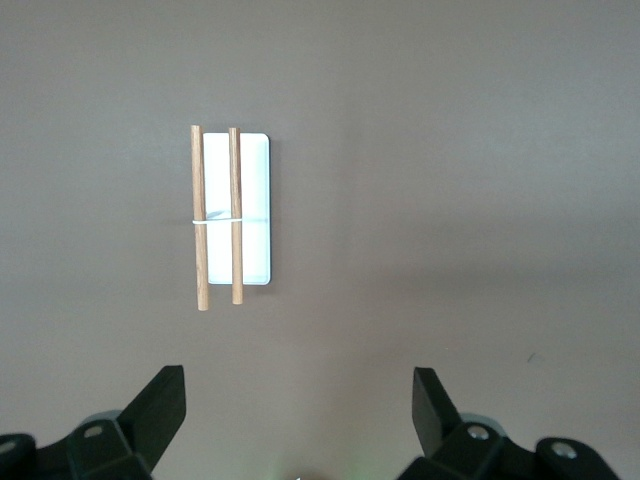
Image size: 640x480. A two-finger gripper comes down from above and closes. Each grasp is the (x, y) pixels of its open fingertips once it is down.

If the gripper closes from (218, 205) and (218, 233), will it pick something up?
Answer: Yes

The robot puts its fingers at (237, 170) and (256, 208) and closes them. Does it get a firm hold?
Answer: No

